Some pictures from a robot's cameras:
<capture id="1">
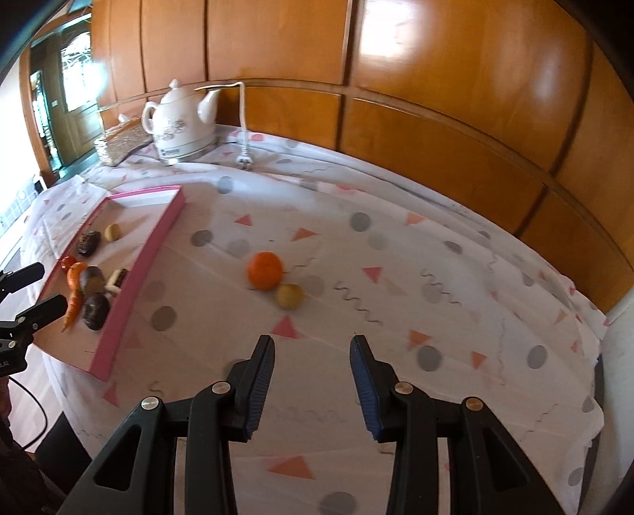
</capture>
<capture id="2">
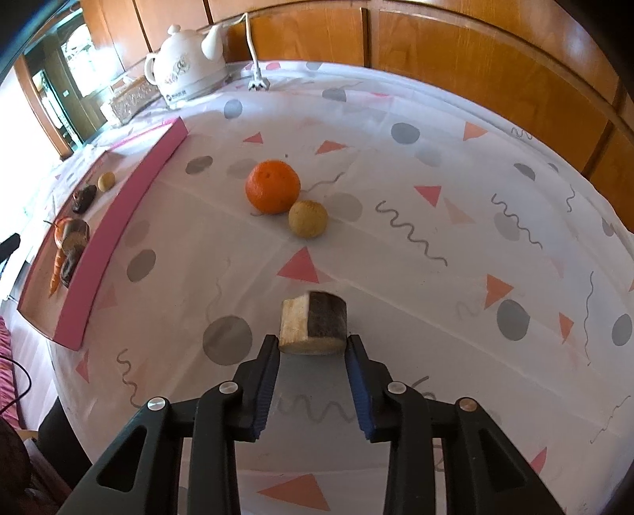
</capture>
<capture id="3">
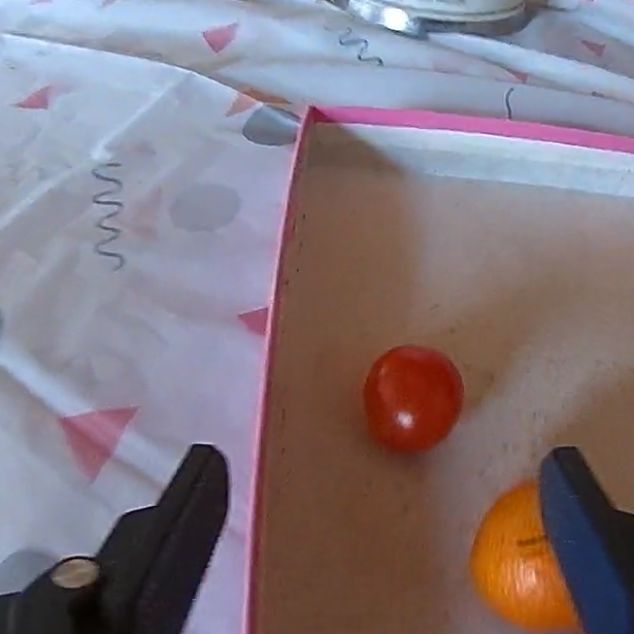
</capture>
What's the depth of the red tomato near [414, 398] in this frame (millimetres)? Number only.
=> 163
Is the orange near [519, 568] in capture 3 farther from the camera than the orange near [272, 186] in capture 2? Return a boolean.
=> False
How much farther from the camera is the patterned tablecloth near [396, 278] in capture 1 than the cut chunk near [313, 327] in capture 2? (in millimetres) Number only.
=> 178
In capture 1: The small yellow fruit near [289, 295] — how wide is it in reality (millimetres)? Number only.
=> 31
